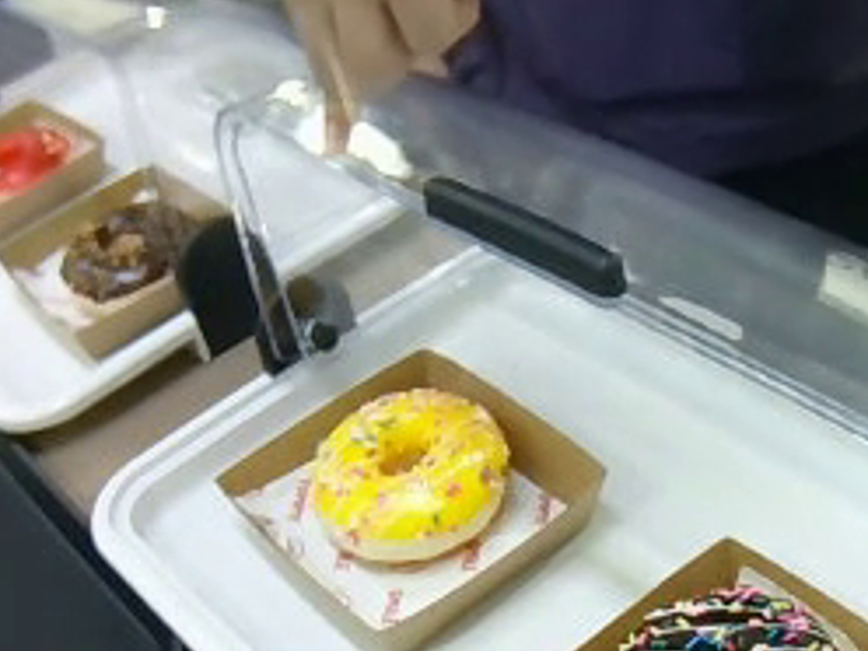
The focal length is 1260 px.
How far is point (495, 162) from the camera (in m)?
0.45
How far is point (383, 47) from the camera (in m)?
0.42
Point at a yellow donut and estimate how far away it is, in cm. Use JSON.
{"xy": [411, 477], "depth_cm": 56.2}
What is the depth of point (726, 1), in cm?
69.3
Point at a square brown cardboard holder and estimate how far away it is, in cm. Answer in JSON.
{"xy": [551, 460], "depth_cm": 58.2}
